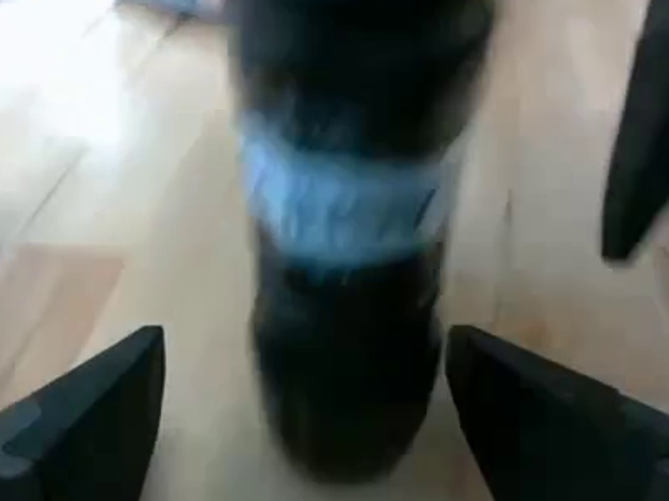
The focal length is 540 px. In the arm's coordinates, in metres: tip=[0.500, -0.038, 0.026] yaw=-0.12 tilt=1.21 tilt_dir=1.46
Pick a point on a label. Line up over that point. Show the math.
Label: at (351, 213)
Going straight down, the gripper lands at: (307, 397)
Offset right in the image ≈ 0.004 m
Offset up in the image ≈ -0.012 m, after correcting for the viewing angle (in raw pixels, the point is above the landing spot)
Image right, in the arm's axes = (cos(yaw), sin(yaw)) = (cos(-0.12), sin(-0.12)) = (0.993, -0.120)
Image up, in the arm's axes = (-sin(yaw), cos(yaw)) = (0.120, 0.993)
Move = offset right * image right + offset up * image up = 0.004 * (0.993, -0.120) + (-0.012) * (0.120, 0.993) = (0.003, -0.012) m
Goal = tip + move = (0.500, -0.038) + (0.003, -0.012) = (0.503, -0.050) m
Distance to move = sqrt(0.003^2 + (-0.012)^2) = 0.012 m
Lined up before the move (within 0.02 m)? 0.012 < 0.02, so yes
